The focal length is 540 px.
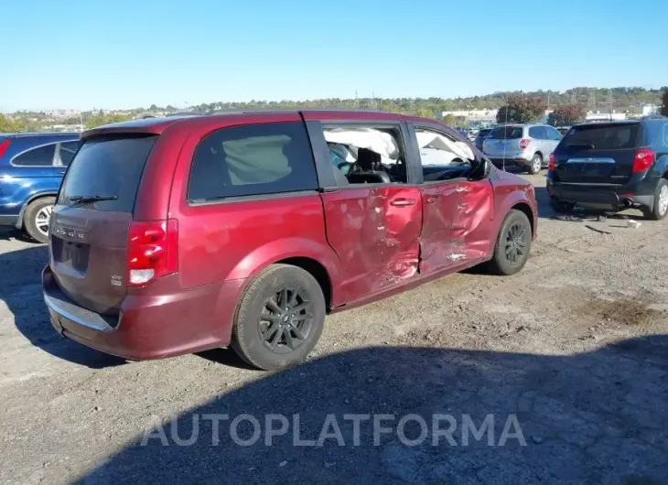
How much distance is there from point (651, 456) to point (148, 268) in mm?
2997

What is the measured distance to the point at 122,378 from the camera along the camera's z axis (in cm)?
393

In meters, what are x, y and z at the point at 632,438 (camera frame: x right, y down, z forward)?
(1.66, 1.09, 3.01)

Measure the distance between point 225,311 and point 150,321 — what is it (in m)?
0.49

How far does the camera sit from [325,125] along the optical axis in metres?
4.27

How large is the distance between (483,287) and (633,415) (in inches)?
101

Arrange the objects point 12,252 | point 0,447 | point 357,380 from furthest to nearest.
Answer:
point 12,252 → point 357,380 → point 0,447

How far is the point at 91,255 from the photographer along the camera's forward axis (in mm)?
3572

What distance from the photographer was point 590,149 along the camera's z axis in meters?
9.09

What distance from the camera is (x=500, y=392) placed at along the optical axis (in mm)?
3557

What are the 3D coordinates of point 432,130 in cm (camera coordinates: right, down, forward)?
(97, -111, 534)

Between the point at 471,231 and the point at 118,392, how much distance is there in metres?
3.52

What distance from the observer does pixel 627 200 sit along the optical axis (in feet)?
28.5

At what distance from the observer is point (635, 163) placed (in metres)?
8.55

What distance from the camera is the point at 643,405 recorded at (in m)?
3.35

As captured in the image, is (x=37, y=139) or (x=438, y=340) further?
(x=37, y=139)

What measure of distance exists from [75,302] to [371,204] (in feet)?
7.66

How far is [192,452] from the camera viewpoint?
118 inches

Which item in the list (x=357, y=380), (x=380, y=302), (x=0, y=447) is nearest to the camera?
(x=0, y=447)

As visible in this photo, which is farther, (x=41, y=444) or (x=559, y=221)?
(x=559, y=221)

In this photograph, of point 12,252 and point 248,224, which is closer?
point 248,224

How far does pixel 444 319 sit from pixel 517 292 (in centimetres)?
116

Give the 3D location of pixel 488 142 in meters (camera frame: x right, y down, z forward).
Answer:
(5.04, -3.27, 17.69)
